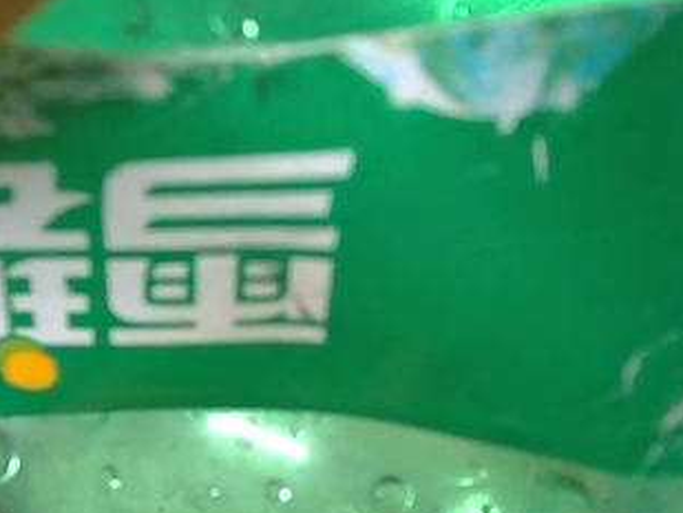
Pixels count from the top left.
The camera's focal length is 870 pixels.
Q: What's the z-distance of the surface at (x=96, y=155) from the camera, in cm? Format: JSON
A: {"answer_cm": 5.3}
Q: What is the depth value of the surface at (x=160, y=441), in cm? Format: JSON
A: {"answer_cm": 5.6}
Q: What is the depth value of the surface at (x=478, y=297), in cm? Format: JSON
A: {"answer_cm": 5.2}
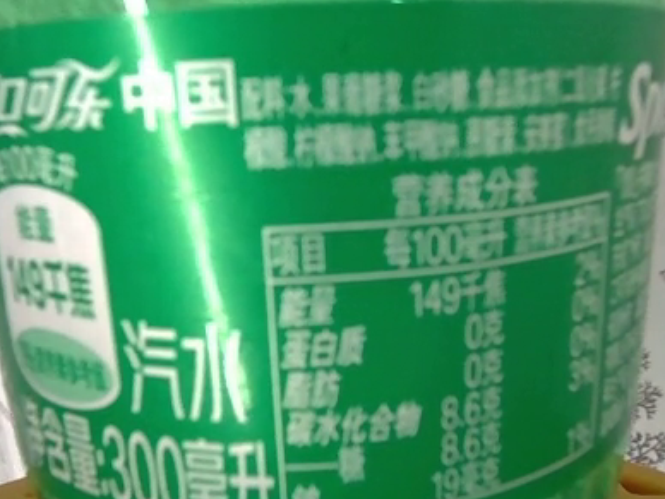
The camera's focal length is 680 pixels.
Q: What's the z-distance of the surface at (x=499, y=158) from the camera, in cm? Format: JSON
A: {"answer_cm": 5.3}
Q: What is the depth value of the surface at (x=239, y=108), in cm? Format: JSON
A: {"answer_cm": 4.9}
Q: What is the depth value of the surface at (x=120, y=417), in cm? Format: JSON
A: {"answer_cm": 5.6}
